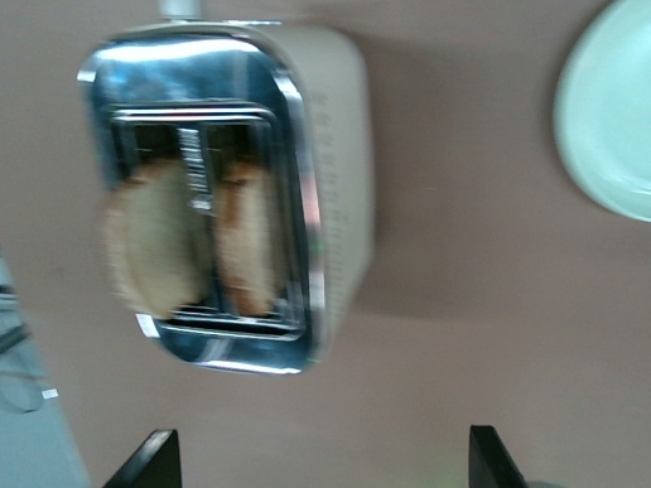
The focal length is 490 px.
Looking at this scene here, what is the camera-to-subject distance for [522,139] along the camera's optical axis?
0.424 m

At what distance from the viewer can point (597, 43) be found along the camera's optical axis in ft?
1.192

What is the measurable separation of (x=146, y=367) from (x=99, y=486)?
31.2 cm

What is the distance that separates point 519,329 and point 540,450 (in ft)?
0.560

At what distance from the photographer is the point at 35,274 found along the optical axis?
66.3 cm

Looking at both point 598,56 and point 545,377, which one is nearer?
point 598,56

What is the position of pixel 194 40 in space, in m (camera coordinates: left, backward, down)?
(0.074, -0.287, -0.116)

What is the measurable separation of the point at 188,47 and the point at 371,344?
0.379 metres

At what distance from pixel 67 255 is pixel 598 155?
2.000ft

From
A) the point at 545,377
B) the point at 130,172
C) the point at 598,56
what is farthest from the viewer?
the point at 545,377

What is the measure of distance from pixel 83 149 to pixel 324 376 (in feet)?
1.247

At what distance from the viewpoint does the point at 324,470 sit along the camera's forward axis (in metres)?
0.666

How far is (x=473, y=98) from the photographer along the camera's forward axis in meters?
0.423

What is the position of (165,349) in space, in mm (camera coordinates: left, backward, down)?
(128, -399, 85)

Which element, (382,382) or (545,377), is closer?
(545,377)

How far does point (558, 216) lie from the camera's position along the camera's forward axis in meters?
0.441

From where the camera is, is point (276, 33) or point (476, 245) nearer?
point (276, 33)

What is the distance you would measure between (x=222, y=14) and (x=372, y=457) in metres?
0.543

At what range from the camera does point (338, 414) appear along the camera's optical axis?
0.616 meters

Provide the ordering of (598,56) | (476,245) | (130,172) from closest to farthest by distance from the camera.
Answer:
(130,172) < (598,56) < (476,245)

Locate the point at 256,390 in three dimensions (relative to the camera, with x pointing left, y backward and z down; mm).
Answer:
(89, -639, 191)

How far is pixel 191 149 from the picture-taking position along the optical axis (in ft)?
1.033

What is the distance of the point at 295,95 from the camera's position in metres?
0.286
